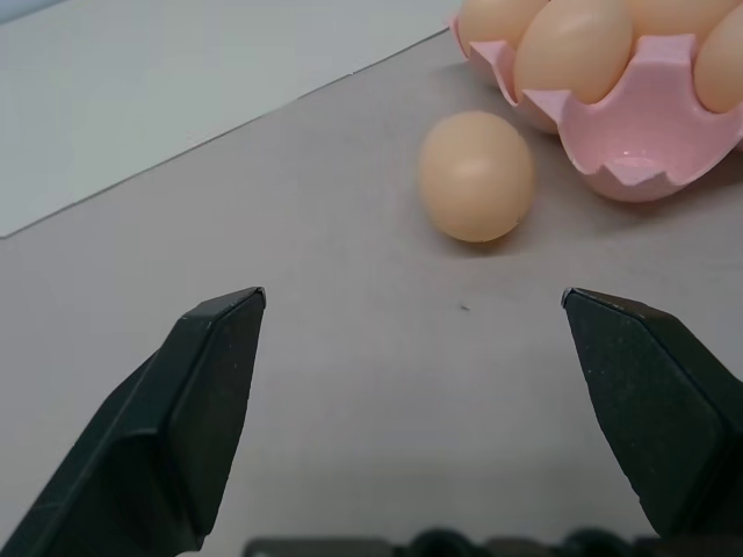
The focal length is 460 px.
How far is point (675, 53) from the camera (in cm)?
14.8
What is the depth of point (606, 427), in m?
0.085
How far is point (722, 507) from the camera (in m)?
0.061
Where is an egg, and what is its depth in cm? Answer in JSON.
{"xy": [476, 165], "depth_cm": 13.8}
